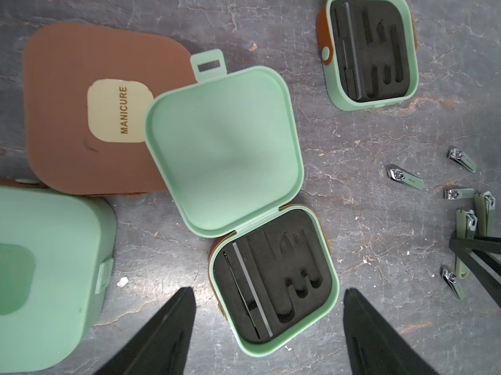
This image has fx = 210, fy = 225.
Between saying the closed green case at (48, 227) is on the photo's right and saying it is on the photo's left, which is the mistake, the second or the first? The first.
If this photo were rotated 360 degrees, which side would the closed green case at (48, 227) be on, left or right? Left.
